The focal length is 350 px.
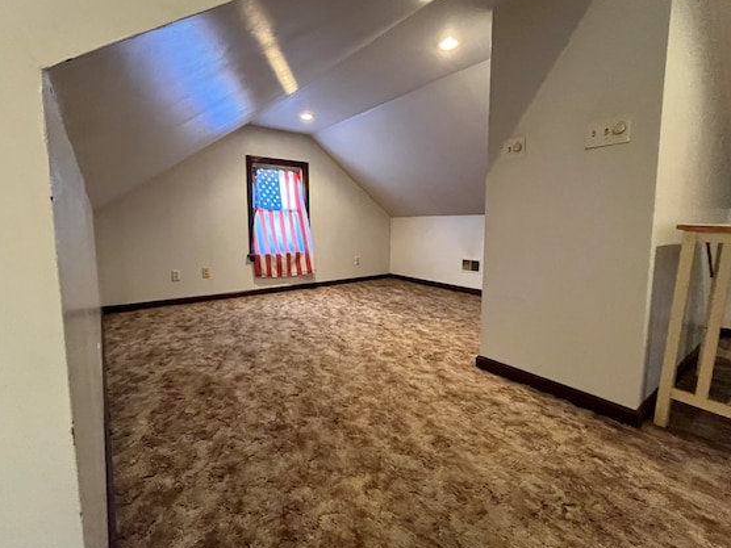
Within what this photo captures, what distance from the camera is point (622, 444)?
1462 millimetres

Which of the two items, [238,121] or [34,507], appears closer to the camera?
[34,507]

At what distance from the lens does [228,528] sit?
1.04 metres

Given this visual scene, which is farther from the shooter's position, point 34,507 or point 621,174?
point 621,174

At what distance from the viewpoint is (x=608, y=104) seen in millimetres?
1527

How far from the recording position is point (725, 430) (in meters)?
1.58

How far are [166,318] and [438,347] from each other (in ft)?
8.16

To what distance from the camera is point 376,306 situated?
3718 millimetres

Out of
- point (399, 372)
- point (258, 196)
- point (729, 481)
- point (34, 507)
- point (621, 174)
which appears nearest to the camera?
point (34, 507)

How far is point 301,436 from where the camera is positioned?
4.80 feet

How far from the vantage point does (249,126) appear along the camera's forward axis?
4.04 m

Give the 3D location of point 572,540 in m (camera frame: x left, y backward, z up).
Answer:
(-0.58, -1.04, -0.74)

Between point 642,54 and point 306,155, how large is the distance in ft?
12.3

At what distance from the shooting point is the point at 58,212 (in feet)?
1.37

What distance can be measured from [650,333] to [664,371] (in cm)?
16

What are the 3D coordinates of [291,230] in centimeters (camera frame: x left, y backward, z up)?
(97, -448, 57)

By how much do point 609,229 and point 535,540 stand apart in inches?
49.1

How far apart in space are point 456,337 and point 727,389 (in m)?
1.45

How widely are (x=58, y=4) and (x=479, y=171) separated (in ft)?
12.1

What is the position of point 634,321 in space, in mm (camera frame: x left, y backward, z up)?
(-1149, -1561, -198)

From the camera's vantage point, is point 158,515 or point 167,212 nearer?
point 158,515

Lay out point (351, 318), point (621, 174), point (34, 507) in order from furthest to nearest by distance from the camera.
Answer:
point (351, 318) → point (621, 174) → point (34, 507)

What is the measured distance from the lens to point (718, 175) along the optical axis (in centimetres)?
223
